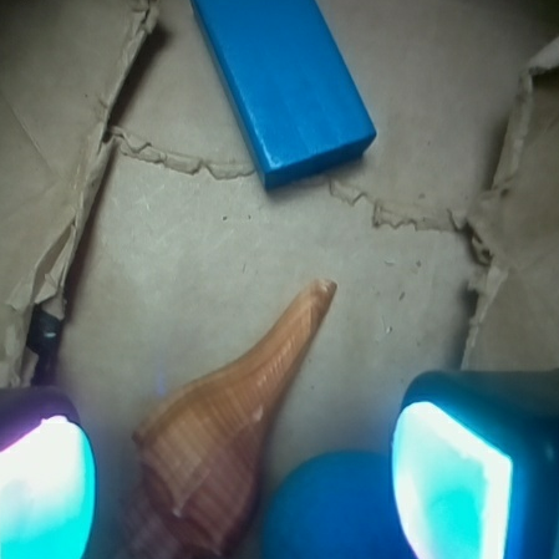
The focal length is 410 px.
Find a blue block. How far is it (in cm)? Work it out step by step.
Location: (290, 86)
Edges: (224, 84), (334, 40)
Size in pixels = √((334 - 224)² + (84 - 40)²) = 118 px
Actual size ≈ 2.9 cm
Distance from the camera = focal length × actual size / size in pixels = 410 × 2.9 / 118 = 10.1 cm
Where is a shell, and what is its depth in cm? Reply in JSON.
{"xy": [202, 441], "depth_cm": 8.7}
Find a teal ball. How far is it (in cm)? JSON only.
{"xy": [331, 513], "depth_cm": 8.0}
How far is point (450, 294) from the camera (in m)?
0.10
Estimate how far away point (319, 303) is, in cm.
10.7
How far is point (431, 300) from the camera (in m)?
0.10
